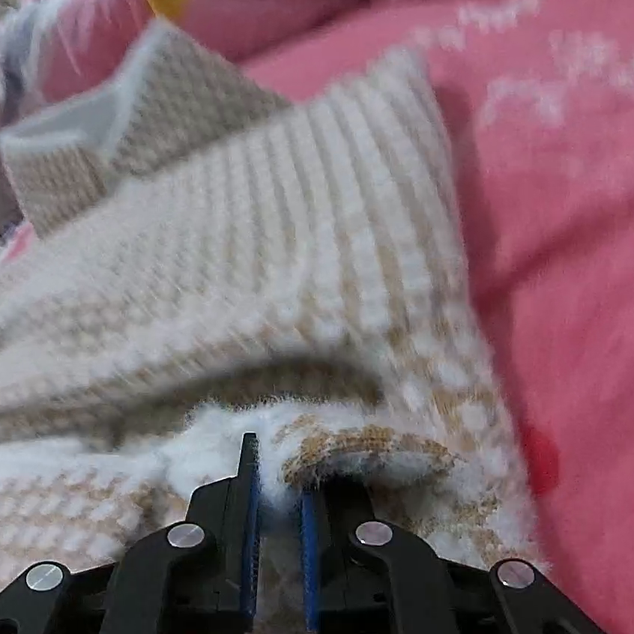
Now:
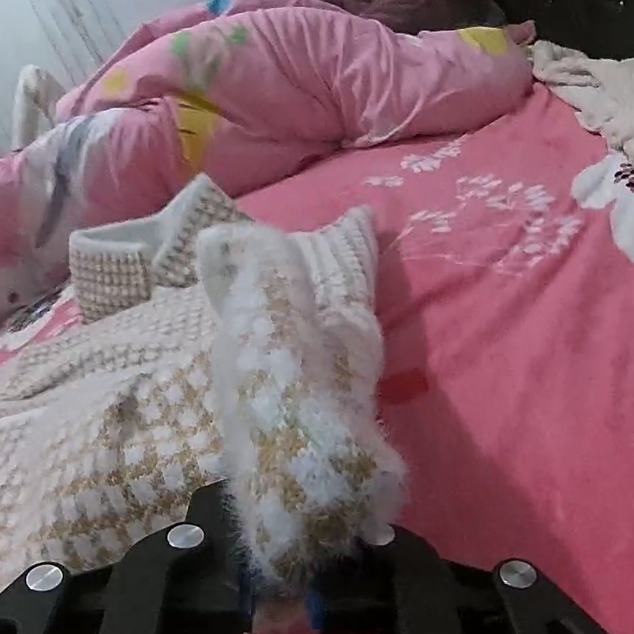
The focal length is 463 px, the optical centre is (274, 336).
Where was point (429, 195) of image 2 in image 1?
[511, 60]
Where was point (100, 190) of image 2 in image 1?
[58, 81]
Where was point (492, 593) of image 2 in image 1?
on the gripper
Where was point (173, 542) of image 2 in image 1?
on the gripper
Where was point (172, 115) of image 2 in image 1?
out of view
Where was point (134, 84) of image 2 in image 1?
out of view
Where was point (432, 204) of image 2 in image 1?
[521, 71]
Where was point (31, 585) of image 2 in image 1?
on the gripper
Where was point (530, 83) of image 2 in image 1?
out of view
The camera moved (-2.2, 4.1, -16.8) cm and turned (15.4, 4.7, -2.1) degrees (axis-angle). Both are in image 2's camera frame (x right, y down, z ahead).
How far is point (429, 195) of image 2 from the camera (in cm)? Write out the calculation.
Match in image 1: (511, 60)
Lens distortion: too large to triangulate
Estimated depth ≈ 46.0 cm
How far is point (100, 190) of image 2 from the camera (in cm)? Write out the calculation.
Match in image 1: (58, 81)
Lens distortion: too large to triangulate
Estimated depth ≈ 70.4 cm
